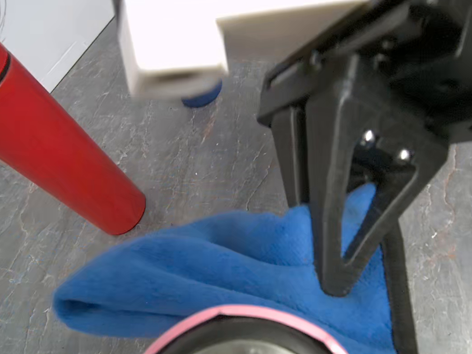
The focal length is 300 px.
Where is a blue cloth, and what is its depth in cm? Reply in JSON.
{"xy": [238, 257], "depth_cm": 13.0}
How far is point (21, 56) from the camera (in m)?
0.51
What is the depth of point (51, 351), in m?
0.33
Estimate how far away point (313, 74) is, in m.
0.12
